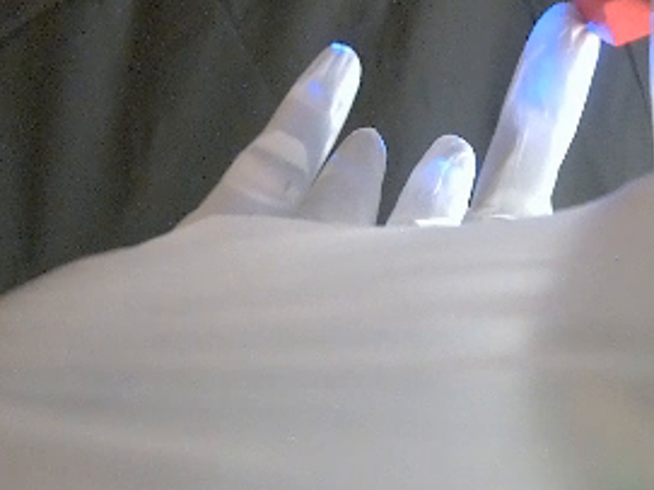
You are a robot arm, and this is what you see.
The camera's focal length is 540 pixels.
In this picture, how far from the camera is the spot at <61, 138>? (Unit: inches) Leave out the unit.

23.6

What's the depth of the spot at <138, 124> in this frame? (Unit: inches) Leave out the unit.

23.3

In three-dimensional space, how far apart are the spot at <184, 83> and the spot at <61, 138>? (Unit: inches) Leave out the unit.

5.3

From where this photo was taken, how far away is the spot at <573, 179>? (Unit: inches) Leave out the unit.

24.0

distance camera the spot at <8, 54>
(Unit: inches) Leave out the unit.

22.5

